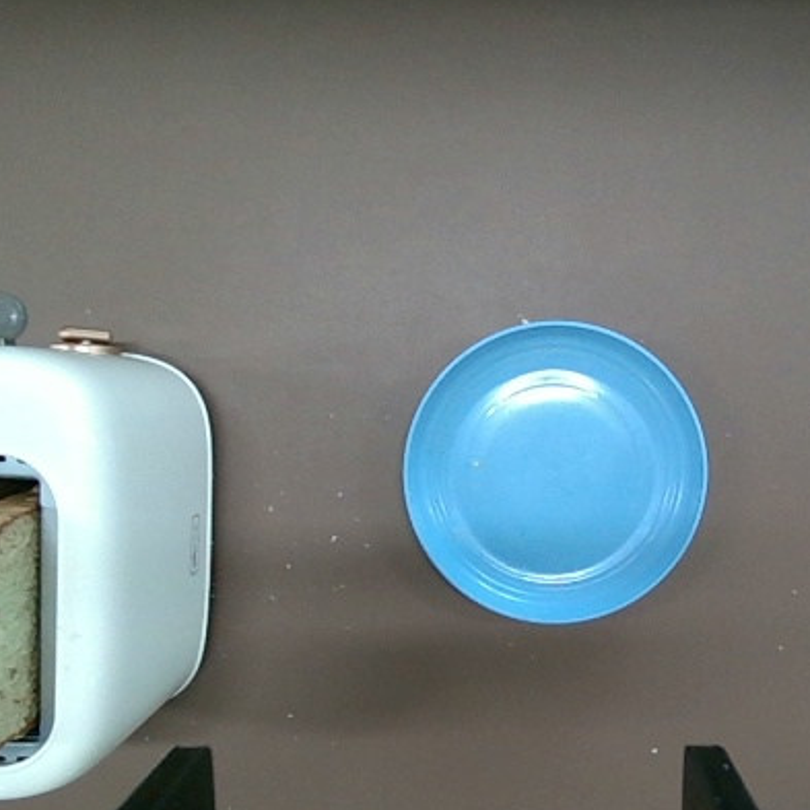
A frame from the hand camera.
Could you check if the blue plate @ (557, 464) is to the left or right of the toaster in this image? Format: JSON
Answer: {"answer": "right"}
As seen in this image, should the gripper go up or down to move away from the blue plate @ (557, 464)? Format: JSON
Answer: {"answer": "down"}
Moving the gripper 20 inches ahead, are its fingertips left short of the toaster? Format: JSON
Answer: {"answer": false}
